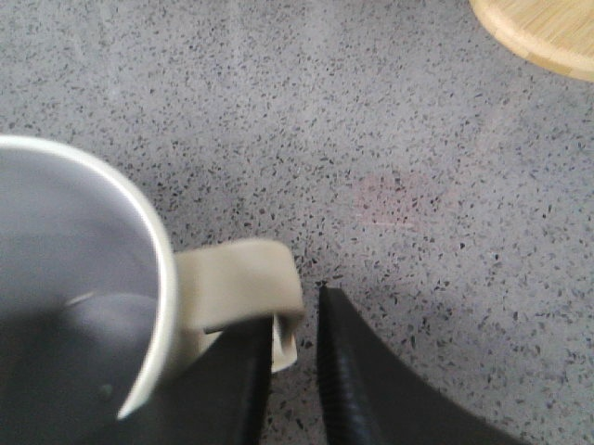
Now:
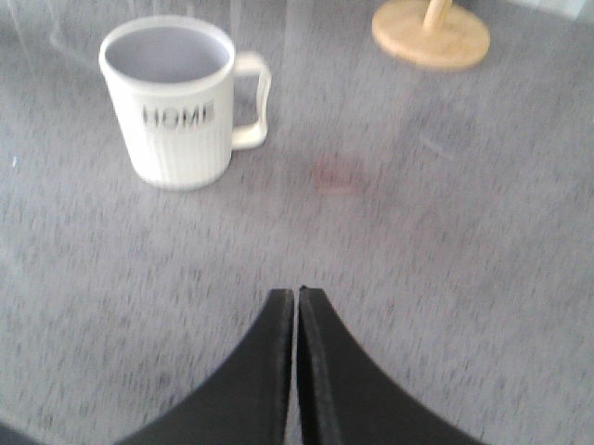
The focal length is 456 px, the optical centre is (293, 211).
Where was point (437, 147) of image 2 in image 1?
out of view
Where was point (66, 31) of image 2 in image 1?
out of view
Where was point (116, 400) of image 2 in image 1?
out of view
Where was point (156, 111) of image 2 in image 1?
out of view
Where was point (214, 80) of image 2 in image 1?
out of view
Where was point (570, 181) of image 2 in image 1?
out of view
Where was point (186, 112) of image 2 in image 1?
out of view
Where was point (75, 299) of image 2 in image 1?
out of view
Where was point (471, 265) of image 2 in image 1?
out of view
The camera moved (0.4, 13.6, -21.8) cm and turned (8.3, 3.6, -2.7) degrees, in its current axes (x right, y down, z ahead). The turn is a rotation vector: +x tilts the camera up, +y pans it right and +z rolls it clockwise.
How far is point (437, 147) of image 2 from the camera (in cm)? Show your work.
Match in image 1: out of view, so can't triangulate
Depth ≈ 40.4 cm
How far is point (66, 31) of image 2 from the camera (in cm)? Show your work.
Match in image 1: out of view, so can't triangulate
Depth ≈ 43.4 cm
